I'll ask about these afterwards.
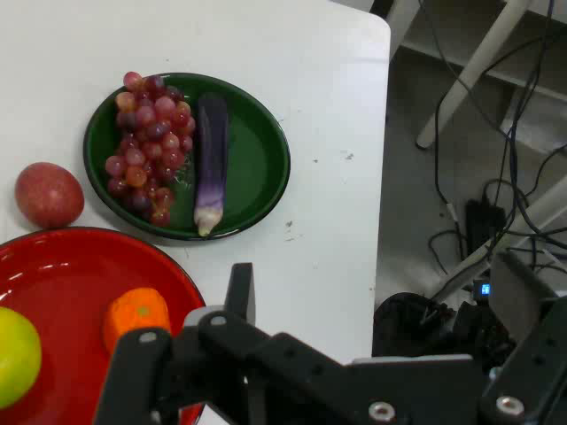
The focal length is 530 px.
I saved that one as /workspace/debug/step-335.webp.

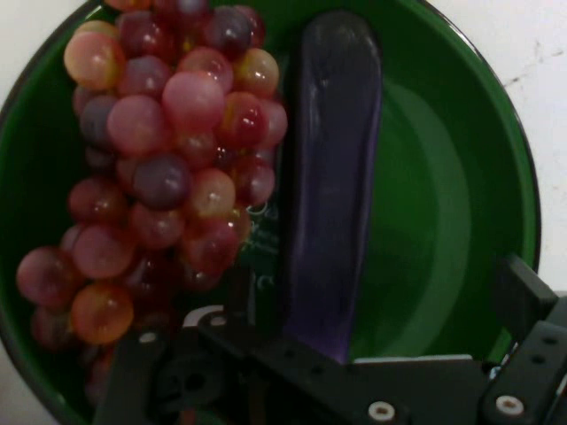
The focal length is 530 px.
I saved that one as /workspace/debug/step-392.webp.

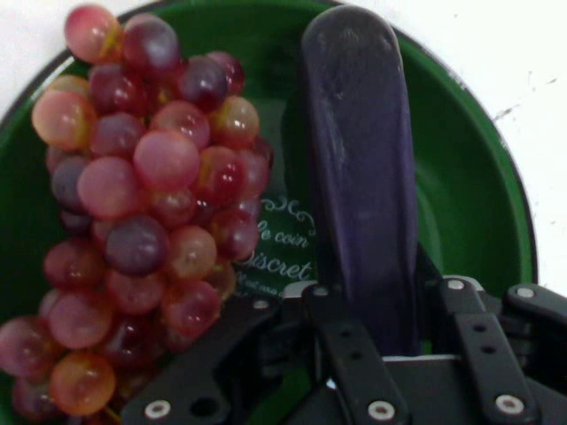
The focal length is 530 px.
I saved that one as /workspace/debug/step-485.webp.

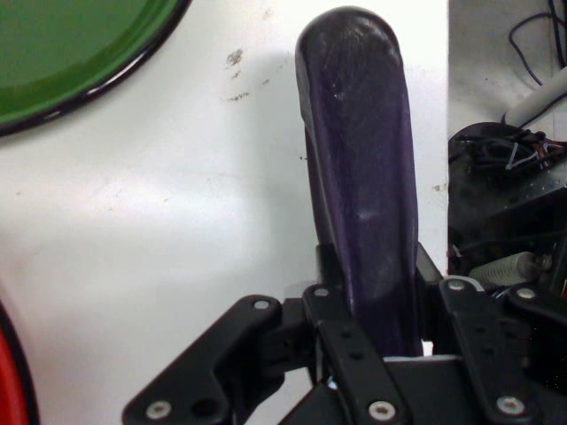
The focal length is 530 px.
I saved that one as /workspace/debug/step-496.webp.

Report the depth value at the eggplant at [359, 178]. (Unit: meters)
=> The depth is 0.171 metres.
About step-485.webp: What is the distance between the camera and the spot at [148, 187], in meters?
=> About 0.175 metres from the camera.
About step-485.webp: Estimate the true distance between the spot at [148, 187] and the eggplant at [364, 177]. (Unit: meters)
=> They're about 0.071 metres apart.
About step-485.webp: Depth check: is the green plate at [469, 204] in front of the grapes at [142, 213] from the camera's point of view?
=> nope
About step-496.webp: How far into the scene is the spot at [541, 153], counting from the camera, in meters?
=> About 0.678 metres.
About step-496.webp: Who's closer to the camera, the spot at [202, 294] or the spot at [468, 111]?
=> Should be the spot at [202, 294].
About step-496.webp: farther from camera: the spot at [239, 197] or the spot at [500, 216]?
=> Farther: the spot at [500, 216]
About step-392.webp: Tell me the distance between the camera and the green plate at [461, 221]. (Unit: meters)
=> The depth is 0.241 metres.
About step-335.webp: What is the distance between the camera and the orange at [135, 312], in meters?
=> Maybe 0.471 metres.
